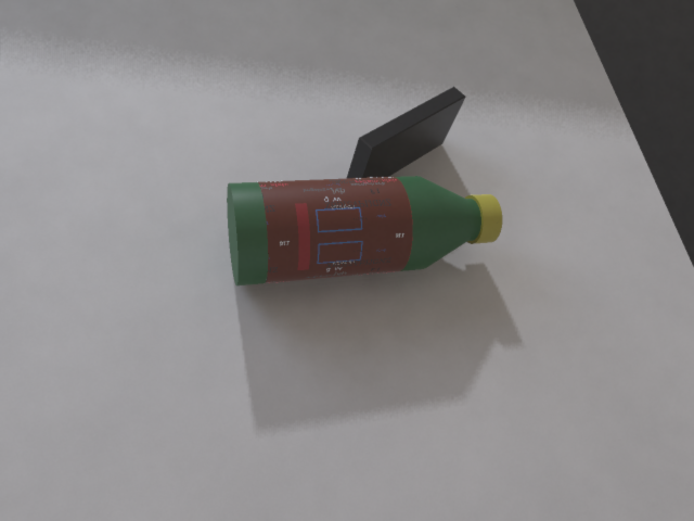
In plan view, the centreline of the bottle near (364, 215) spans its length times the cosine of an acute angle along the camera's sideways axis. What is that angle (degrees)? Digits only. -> 12
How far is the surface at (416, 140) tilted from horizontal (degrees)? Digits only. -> 90
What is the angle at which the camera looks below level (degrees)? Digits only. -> 56
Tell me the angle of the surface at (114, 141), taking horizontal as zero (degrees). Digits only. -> 0
